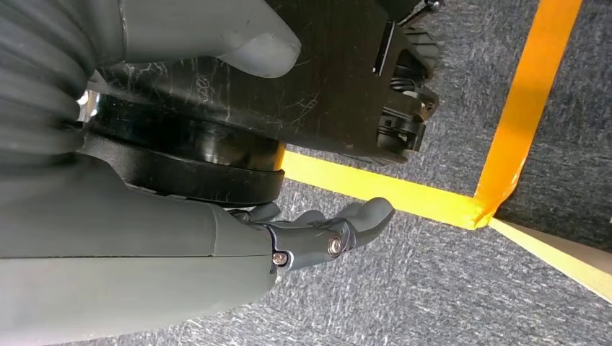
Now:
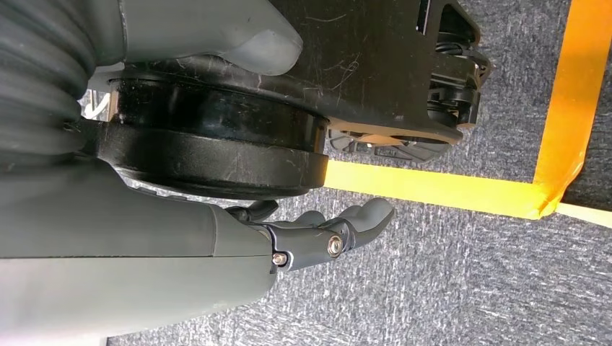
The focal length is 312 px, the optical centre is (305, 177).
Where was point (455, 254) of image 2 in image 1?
[399, 254]
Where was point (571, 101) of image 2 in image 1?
[514, 128]
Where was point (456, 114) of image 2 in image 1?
[405, 139]
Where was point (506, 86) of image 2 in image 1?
[464, 106]
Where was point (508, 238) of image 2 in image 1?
[446, 244]
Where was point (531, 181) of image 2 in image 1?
[472, 195]
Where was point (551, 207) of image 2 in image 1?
[484, 221]
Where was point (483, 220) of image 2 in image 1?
[428, 226]
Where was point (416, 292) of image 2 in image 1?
[361, 285]
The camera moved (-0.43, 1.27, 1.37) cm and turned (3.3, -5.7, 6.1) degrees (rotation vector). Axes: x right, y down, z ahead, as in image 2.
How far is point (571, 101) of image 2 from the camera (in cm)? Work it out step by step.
In image 1: (514, 128)
Lens distortion: small
Corrected for the turn = (514, 128) rotated by (-3.3, 5.7, -6.1) degrees = (554, 118)
Disparity in x = 554 − 571 = -17 px
Pixels from centre = 554 − 305 = 249 px
Depth = (focal length × move right − pixels from centre × move ahead) / disparity = (312 × (-0.43) − 249 × 1.37) / (-17) = (-134.16 − 341.13) / (-17) = -475.29 / (-17) = 28.0 cm
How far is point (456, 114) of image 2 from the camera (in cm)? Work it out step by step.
In image 1: (405, 139)
Lens distortion: small
Corrected for the turn = (405, 139) rotated by (-3.3, 5.7, -6.1) degrees = (436, 144)
Disparity in y = 144 − 114 = 30 px
Pixels from centre = 144 − 177 = -33 px
Depth = (focal length × move down − pixels from centre × move ahead) / disparity = (312 × 1.27 − (-33) × 1.37) / 30 = (396.24 − (-45.21)) / 30 = 441.45 / 30 = 14.7 cm
